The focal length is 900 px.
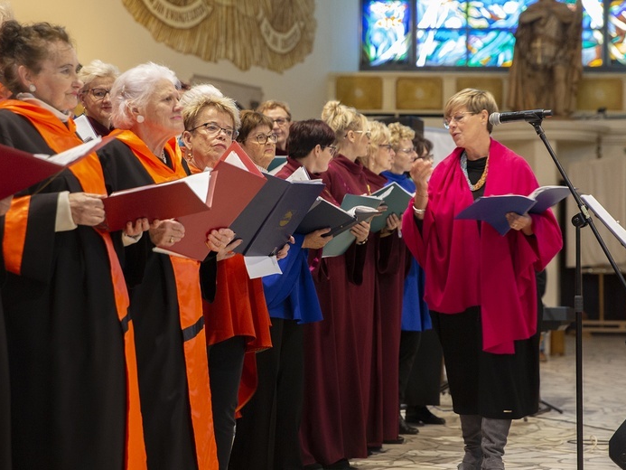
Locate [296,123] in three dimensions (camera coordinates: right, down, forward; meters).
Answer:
(-0.08, -0.56, 4.53)

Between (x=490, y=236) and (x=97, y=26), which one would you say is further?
(x=97, y=26)

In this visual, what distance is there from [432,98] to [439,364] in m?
6.74

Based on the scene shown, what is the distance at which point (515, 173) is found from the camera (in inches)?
162

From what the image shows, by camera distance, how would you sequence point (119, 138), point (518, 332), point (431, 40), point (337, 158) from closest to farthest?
1. point (119, 138)
2. point (518, 332)
3. point (337, 158)
4. point (431, 40)

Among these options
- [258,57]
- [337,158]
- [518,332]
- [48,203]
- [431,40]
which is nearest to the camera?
[48,203]

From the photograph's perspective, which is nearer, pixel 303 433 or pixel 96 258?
pixel 96 258

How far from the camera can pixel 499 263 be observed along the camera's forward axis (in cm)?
401

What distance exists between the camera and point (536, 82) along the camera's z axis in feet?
38.8

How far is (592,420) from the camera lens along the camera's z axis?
6165 millimetres

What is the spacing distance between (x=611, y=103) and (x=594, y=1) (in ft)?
5.24

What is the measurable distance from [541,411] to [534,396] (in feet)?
8.47

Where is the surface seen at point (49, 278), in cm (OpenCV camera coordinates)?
(-75, 12, 255)

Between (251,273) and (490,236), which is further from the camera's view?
(490,236)

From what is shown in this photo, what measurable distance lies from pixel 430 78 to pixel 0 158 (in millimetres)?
10677

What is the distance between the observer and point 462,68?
12825mm

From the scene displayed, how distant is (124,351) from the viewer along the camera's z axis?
2725mm

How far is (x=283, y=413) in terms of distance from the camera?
4.17 meters

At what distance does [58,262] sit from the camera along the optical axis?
263cm

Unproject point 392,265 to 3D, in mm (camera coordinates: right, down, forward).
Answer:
(452, 172, 5109)

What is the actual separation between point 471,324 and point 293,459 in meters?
1.04

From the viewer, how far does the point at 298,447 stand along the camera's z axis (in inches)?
166

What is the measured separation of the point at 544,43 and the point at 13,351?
10300mm
